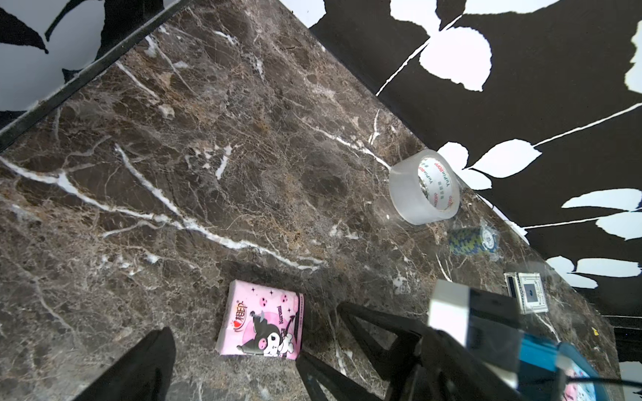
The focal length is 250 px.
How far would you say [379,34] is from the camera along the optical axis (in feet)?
1.246

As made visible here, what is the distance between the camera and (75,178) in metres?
0.185

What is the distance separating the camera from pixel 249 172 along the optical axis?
0.268 metres

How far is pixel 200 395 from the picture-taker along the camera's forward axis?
0.195 m

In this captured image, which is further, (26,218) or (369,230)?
(369,230)

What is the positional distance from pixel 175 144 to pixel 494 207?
0.616 m

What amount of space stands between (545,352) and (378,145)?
293 millimetres

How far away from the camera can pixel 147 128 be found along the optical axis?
22.4cm

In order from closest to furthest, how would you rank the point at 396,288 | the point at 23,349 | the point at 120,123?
the point at 23,349
the point at 120,123
the point at 396,288

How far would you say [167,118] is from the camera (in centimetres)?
23.5

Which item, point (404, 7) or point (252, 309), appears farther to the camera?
point (404, 7)

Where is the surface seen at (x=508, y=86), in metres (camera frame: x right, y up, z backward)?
(0.267, 0.154, -0.378)

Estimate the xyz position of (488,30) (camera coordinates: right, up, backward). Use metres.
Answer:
(0.213, 0.204, -0.335)

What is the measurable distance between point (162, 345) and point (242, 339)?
0.420 ft

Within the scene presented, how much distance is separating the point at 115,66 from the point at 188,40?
81mm

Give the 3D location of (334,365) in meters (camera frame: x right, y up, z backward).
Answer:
(0.013, -0.163, -0.264)

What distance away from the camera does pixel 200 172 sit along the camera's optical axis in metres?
0.240

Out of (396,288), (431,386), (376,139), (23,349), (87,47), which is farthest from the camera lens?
(376,139)

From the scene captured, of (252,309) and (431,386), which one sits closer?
(431,386)

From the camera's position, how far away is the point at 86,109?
7.90 inches

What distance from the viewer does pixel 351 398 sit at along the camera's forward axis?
164mm

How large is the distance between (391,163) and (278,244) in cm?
22.8

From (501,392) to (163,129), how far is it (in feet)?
0.923
